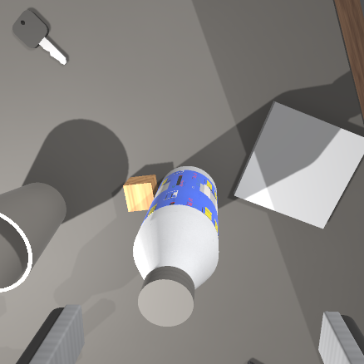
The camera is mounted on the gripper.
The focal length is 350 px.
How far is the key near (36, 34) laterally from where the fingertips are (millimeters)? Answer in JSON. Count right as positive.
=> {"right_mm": -149}
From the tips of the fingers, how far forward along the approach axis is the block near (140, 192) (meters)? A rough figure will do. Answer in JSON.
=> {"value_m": 0.19}
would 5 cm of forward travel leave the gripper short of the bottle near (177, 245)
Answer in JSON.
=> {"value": true}
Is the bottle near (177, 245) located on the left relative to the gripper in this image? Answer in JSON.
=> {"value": true}
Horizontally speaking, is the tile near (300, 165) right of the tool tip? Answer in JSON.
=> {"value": true}
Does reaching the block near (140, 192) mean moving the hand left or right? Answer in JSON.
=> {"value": "left"}
